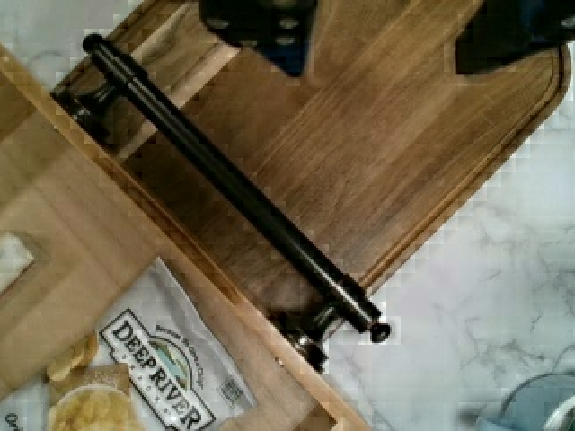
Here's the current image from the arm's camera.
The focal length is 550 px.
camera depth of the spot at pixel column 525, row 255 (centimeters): 46
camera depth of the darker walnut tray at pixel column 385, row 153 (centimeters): 46
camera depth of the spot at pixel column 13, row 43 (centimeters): 49
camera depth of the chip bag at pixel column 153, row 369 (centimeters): 39
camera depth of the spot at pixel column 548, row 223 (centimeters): 47
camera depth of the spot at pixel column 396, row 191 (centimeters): 46
